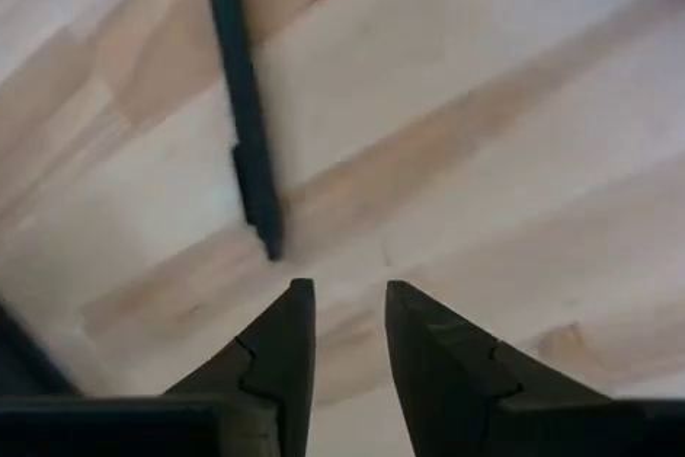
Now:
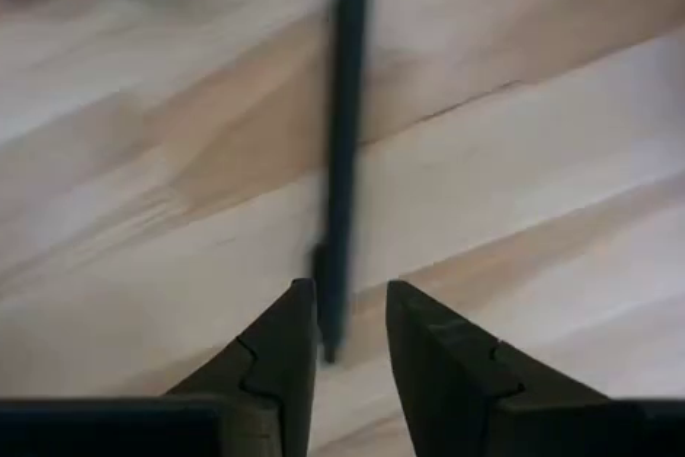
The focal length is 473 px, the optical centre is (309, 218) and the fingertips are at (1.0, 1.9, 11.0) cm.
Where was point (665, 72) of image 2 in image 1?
out of view
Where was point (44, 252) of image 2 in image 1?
[40, 177]
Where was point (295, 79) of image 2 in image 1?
out of view
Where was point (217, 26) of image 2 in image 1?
out of view
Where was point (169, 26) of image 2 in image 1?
out of view
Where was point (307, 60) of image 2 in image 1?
out of view
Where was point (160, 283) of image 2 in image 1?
[127, 193]
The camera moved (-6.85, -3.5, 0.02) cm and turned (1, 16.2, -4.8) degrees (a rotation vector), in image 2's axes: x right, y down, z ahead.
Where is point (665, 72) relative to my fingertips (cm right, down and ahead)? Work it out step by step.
In image 1: out of view, so can't triangulate
Depth ≈ 13.7 cm
Right of the camera ≈ 10.5 cm
Down from the camera ≈ -4.3 cm
Offset = (right, down, depth) - fingertips = (10.5, -4.3, 13.7) - (1.0, 1.9, 11.0) = (9.5, -6.2, 2.7) cm
Between the fingers? no
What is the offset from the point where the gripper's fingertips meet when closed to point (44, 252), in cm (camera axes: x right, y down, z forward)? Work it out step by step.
In image 1: (40, 177)
Lens distortion: small
With the camera's turn undone = (40, 177) rotated by (-1, -16.2, 4.8) degrees = (-171, 142)
Shift in x = -171 - 44 = -215 px
Pixels from centre = -171 - 309 = -480 px
Depth = (focal length · move right - pixels from centre · move ahead) / shift = (473 · (-6.85) - (-480) · 0.02) / (-215) = (-3240.05 - (-9.6)) / (-215) = -3230.45 / (-215) = 15.0 cm
Right of the camera = (x - centre x) · depth / focal length = (44 - 309) · 15.0 / 473 = -8.4 cm
Down from the camera = (y - centre y) · depth / focal length = (252 - 218) · 15.0 / 473 = 1.1 cm
Offset = (right, down, depth) - fingertips = (-8.4, 1.1, 15.0) - (1.0, 1.9, 11.0) = (-9.4, -0.8, 4.0) cm
Between the fingers? no
